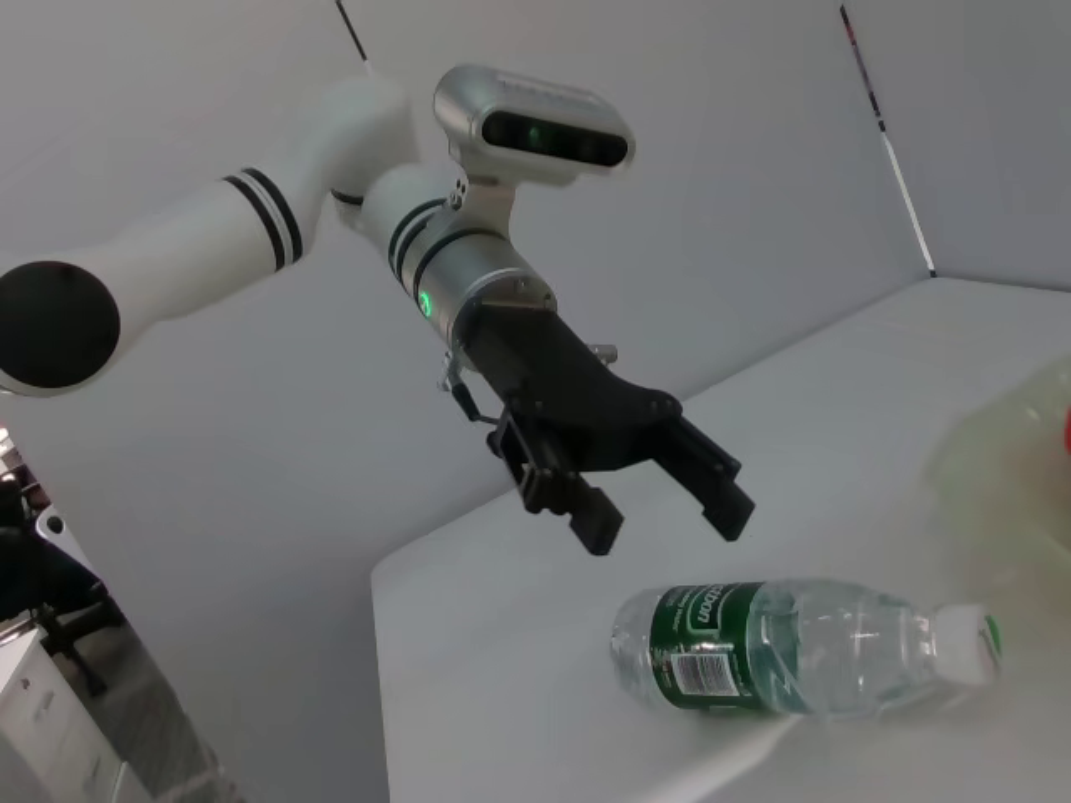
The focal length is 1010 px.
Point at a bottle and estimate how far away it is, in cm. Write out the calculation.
Location: (824, 648)
Edges: (611, 649), (999, 649)
Size in the image = 999 - 611 = 388 px
Real size: about 18.0 cm
Distance = focal length * real size / size in the image = 1010 * 18.0 / 388 = 46.9 cm
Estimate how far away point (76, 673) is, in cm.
343.1
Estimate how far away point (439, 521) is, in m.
0.956
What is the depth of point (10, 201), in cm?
83.1
